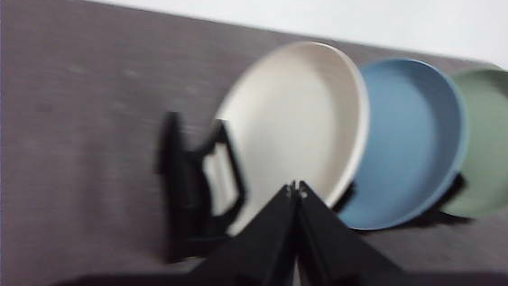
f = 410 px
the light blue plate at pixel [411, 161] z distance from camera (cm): 43
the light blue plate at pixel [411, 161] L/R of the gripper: right
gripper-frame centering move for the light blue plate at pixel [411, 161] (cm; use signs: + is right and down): [12, 13]
